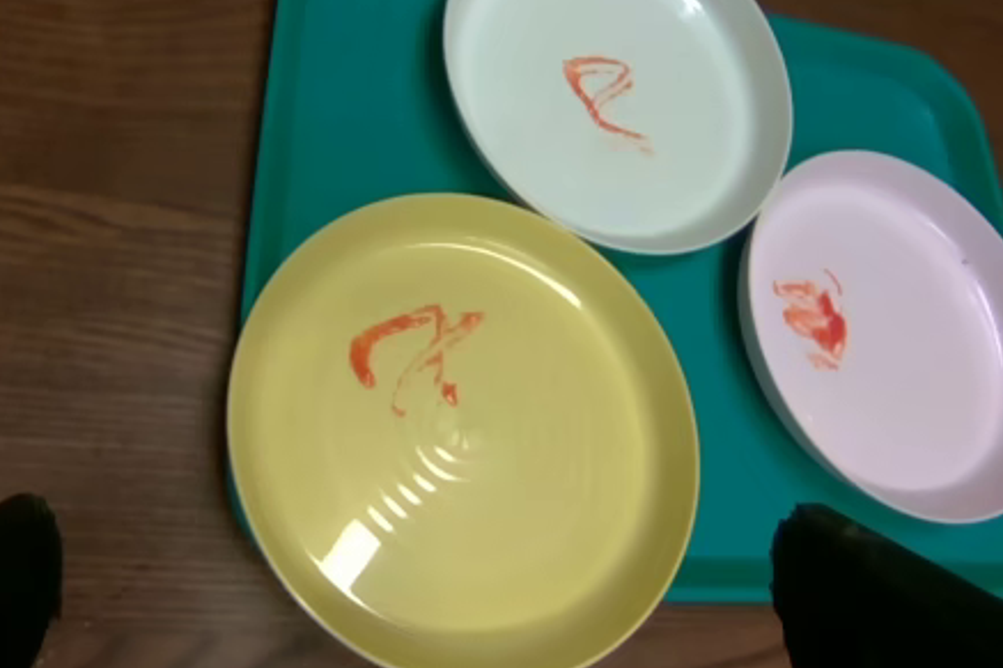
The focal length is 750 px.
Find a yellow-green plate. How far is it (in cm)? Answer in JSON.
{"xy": [464, 423], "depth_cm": 29.4}
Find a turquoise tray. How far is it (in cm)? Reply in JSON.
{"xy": [361, 145], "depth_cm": 33.5}
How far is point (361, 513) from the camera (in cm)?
27.0
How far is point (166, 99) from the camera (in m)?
0.319
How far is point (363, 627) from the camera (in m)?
0.247
